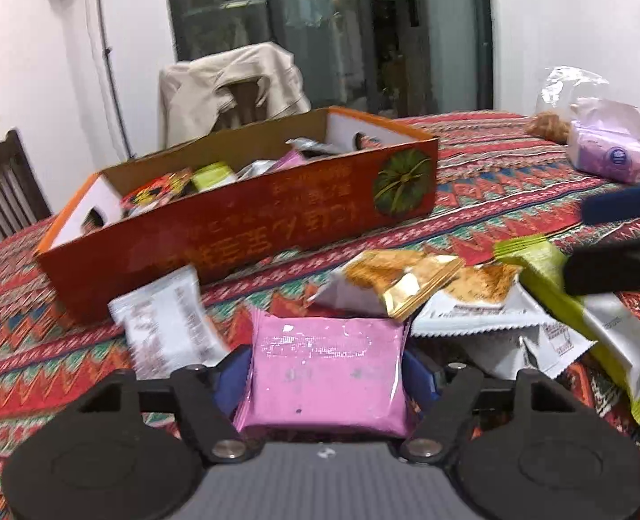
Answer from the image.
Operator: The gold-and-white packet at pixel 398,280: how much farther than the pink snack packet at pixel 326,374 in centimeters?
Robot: 3.7 cm
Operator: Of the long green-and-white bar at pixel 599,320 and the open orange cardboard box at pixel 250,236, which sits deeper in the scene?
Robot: the open orange cardboard box
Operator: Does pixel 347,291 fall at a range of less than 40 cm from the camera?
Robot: yes
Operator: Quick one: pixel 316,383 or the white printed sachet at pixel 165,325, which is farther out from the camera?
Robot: the white printed sachet at pixel 165,325
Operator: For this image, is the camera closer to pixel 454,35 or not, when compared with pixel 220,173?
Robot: no
